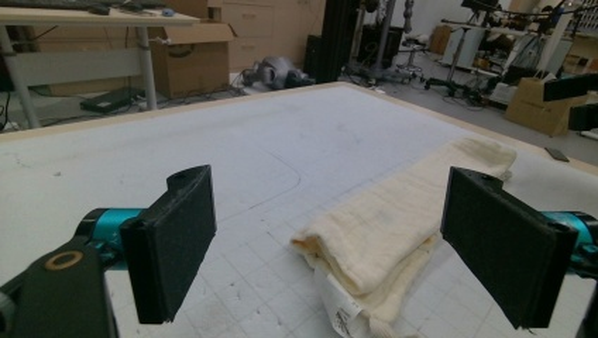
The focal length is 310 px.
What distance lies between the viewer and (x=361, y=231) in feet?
0.756

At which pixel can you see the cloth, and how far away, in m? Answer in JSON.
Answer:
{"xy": [394, 226], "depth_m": 0.237}

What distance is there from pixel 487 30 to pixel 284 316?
4.122m

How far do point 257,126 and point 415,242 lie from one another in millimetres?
268

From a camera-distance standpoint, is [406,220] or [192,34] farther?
[192,34]

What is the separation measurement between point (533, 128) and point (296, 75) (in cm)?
209.5

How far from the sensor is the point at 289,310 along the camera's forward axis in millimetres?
184

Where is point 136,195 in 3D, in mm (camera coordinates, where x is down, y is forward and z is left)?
(22, 262, 140)

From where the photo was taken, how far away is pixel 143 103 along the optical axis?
2.020 meters

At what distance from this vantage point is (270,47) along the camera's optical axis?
10.108 feet

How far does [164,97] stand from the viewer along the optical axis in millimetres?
2292

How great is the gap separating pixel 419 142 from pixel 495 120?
2857 millimetres

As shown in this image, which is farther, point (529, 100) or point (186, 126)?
point (529, 100)

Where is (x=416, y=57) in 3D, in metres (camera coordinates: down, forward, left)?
(-1.512, 4.103, -1.580)

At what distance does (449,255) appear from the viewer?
0.238 meters

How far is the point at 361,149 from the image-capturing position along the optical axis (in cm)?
38.7

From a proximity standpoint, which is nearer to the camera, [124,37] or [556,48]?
[124,37]

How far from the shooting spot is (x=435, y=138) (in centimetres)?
44.7
